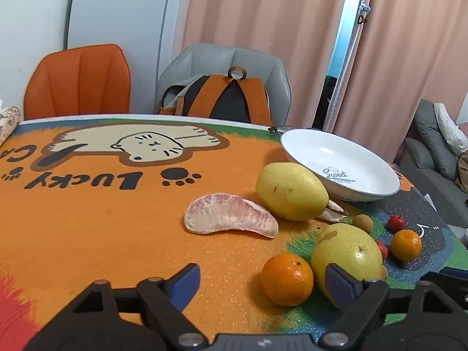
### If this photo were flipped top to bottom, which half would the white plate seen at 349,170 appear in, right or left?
right

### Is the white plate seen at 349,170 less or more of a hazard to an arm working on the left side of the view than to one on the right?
less

